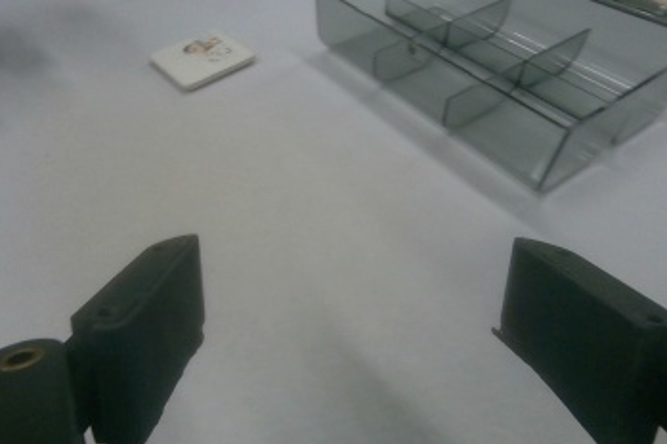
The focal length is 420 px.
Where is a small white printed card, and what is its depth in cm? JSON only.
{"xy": [201, 60], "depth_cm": 29.0}
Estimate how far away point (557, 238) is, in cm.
18.8
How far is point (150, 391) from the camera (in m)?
0.071
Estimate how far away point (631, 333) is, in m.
0.065
